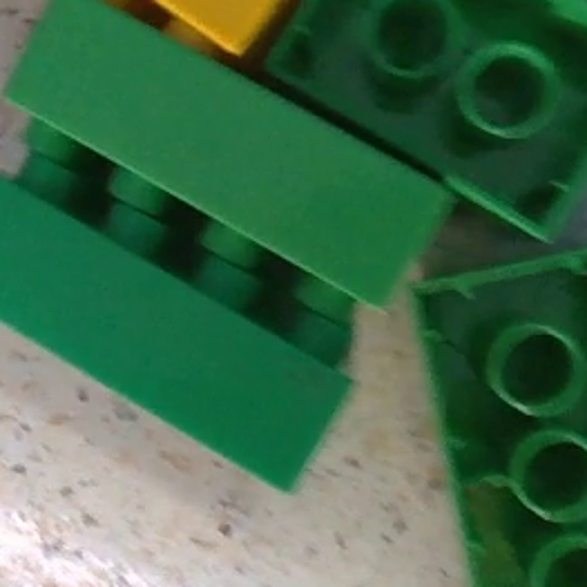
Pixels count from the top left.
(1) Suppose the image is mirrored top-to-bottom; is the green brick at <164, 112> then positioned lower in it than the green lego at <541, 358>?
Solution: yes
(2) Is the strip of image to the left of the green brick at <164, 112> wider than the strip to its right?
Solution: no
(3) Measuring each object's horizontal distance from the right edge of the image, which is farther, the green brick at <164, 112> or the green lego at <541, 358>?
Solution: the green brick
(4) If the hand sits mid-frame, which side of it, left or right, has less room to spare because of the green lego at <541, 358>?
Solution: right
